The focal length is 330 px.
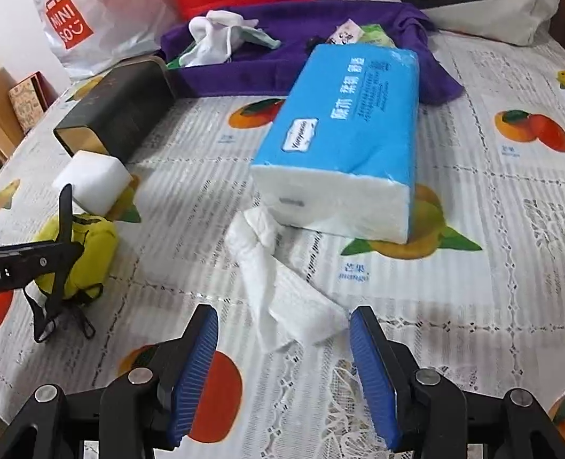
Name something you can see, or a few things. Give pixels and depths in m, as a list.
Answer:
- blue tissue pack (342, 144): 0.170 m
- pouch (93, 238): 0.208 m
- white plastic bag (80, 0): 0.347 m
- twisted white tissue (277, 288): 0.183 m

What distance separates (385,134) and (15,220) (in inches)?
15.80

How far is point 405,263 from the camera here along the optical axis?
0.18m

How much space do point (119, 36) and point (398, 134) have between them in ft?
1.65

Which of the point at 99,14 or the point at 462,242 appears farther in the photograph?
the point at 99,14

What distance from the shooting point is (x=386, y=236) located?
191 mm

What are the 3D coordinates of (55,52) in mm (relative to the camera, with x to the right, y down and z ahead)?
(-436, -340, 451)

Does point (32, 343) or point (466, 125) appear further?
point (466, 125)

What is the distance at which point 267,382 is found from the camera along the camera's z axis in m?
0.16

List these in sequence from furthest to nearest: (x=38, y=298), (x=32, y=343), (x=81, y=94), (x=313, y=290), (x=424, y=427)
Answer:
1. (x=81, y=94)
2. (x=38, y=298)
3. (x=32, y=343)
4. (x=313, y=290)
5. (x=424, y=427)

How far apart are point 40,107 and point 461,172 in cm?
102.2

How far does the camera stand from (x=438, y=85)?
26.5cm

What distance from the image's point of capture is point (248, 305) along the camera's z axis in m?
0.19

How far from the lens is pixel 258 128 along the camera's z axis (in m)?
0.29

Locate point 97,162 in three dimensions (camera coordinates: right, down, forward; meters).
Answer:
(-0.168, -0.061, 0.261)

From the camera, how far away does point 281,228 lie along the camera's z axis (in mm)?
217

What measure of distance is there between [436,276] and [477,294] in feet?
0.09

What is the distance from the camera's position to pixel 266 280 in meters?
0.18
